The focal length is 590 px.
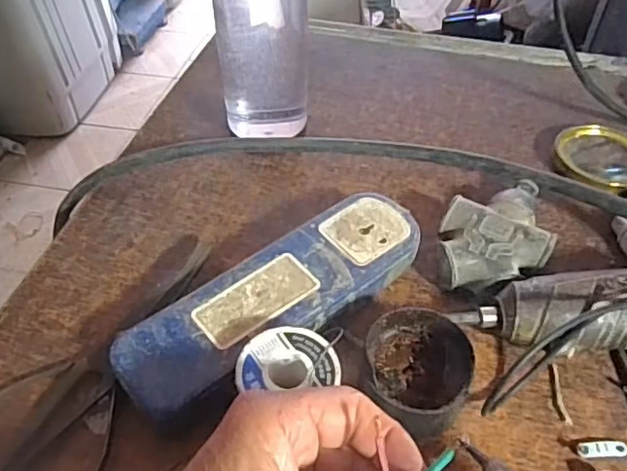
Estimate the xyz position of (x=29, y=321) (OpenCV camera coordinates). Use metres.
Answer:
(-0.182, 0.055, 0.367)

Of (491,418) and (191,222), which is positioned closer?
(491,418)

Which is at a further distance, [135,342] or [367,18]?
[367,18]

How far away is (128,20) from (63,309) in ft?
6.143

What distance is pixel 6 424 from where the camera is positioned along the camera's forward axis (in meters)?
0.323

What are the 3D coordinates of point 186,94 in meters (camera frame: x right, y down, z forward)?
(-0.115, -0.126, 0.523)

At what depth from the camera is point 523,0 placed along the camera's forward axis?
172.0 cm

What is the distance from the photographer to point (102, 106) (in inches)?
73.52

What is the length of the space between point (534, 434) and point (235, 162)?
0.927ft

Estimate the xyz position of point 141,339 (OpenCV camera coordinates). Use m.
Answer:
(-0.096, 0.058, 0.324)

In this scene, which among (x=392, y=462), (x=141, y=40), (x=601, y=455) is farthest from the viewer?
(x=141, y=40)

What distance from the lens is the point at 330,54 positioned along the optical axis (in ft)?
1.871

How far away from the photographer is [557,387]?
345 millimetres

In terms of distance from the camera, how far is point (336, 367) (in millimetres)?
300

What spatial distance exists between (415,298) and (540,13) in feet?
4.999

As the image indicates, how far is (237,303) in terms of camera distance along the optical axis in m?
0.342

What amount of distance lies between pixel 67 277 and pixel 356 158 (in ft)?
0.768

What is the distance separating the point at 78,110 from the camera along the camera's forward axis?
175.2cm

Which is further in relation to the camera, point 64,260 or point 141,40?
point 141,40

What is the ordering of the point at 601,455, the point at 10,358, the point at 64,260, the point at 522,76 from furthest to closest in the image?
1. the point at 522,76
2. the point at 64,260
3. the point at 10,358
4. the point at 601,455

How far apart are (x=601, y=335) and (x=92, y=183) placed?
356 millimetres

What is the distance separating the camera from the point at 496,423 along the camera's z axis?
0.332 metres
